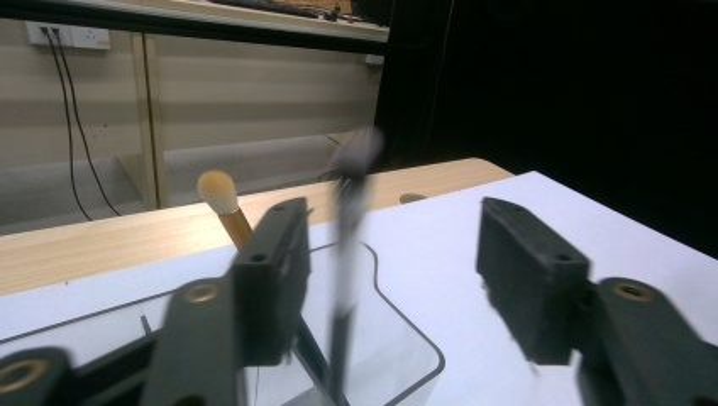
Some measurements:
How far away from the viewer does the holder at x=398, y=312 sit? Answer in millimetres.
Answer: It's roughly 147 millimetres from the lens.
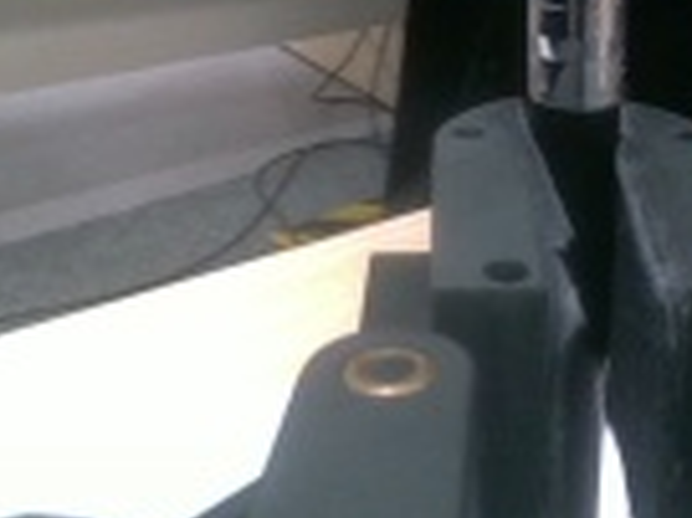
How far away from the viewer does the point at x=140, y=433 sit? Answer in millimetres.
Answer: It's roughly 391 millimetres from the lens.
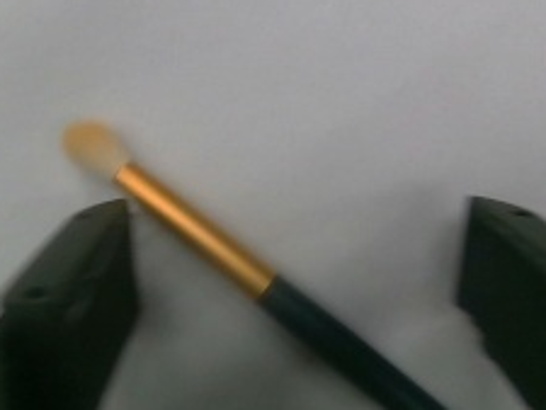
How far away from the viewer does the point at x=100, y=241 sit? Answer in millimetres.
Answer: It's roughly 76 millimetres from the lens.
